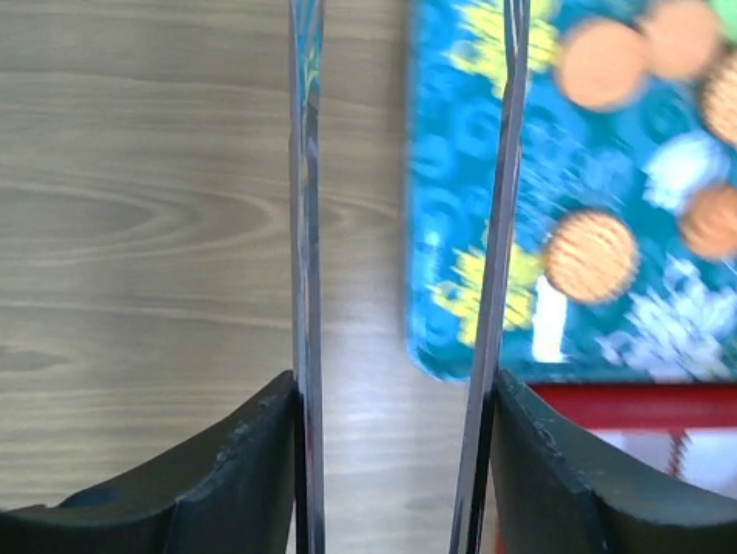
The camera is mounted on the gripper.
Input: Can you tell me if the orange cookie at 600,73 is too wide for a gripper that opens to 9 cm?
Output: No
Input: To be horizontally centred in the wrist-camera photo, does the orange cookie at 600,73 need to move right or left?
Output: Left
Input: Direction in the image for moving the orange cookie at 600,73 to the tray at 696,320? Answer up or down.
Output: Down
